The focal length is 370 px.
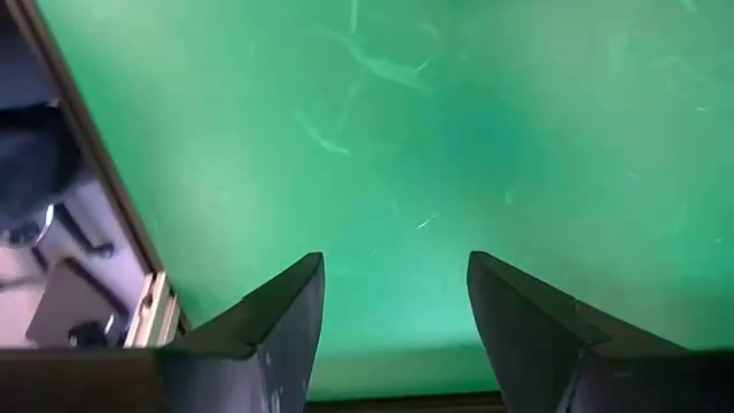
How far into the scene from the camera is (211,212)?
208 millimetres

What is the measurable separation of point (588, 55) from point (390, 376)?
7.02 inches

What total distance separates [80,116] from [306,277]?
215mm

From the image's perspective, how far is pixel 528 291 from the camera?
0.256 ft

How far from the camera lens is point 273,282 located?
0.266 ft

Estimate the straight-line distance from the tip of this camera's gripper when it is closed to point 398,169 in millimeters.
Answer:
70

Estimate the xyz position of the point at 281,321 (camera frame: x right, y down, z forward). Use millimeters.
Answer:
(-15, 20, 64)

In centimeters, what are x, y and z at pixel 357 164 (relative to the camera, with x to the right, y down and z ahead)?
(-0.5, -2.0, 17.5)

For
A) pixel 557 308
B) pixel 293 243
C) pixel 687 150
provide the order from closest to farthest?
pixel 557 308
pixel 687 150
pixel 293 243

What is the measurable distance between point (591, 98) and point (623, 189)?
1.53 inches

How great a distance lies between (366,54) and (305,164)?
59 mm

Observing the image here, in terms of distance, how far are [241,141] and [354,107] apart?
0.06 meters

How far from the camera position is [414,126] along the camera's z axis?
16.3cm

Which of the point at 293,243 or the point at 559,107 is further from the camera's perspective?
the point at 293,243

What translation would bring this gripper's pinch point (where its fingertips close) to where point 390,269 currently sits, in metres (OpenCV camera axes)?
(0.001, 0.012, 0.076)

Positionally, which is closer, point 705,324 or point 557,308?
point 557,308

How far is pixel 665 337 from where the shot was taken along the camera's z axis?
16.6 cm

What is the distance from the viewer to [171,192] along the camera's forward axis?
213 mm

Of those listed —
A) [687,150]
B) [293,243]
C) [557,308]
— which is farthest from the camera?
[293,243]

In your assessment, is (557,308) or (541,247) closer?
(557,308)

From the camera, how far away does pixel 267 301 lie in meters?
0.07

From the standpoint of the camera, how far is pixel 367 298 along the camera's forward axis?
19.5cm

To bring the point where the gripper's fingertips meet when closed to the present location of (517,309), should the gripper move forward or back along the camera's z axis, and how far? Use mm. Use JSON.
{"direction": "back", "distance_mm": 28}

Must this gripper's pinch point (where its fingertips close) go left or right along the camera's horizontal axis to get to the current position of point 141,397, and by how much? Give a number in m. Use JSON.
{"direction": "left", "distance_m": 0.033}

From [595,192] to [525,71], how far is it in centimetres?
5.6

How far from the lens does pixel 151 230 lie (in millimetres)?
227

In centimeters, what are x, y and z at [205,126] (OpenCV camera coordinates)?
(-8.4, -4.2, 19.3)
